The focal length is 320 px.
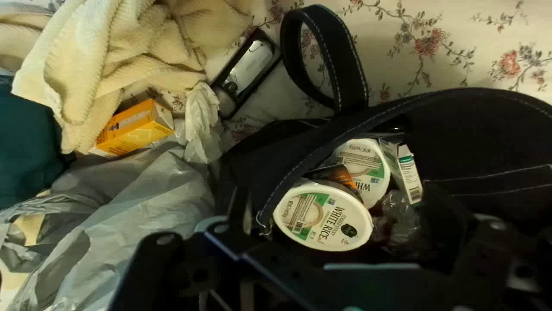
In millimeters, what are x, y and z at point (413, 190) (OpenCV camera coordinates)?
(225, 55, 523)

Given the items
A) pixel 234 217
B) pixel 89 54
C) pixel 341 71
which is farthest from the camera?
pixel 89 54

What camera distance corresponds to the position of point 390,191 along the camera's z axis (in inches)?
21.90

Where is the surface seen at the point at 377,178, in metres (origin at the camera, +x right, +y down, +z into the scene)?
(0.175, 0.036, 0.552)

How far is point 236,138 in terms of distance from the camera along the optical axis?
0.56 meters

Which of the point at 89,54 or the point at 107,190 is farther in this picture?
the point at 107,190

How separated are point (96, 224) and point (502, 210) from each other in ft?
1.66

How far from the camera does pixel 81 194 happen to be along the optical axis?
51.8cm

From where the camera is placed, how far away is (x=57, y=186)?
1.724 ft

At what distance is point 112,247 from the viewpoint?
39.3cm

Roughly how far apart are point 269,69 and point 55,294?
16.64 inches

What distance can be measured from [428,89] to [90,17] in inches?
19.18

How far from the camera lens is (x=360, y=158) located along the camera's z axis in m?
0.53

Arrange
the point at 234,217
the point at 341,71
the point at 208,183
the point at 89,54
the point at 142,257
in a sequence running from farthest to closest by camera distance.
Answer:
the point at 208,183, the point at 89,54, the point at 341,71, the point at 234,217, the point at 142,257

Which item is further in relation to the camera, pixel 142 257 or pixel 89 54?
pixel 89 54

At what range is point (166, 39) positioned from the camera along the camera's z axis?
44.0 centimetres

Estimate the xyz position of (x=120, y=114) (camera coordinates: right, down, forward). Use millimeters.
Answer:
(-249, -69, 506)

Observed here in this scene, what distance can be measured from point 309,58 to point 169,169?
281 millimetres

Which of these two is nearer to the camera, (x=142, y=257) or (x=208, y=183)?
(x=142, y=257)

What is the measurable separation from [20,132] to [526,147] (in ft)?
2.12

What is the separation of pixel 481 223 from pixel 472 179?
0.33 metres

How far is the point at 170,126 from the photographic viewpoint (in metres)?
0.52

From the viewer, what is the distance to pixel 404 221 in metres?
0.53
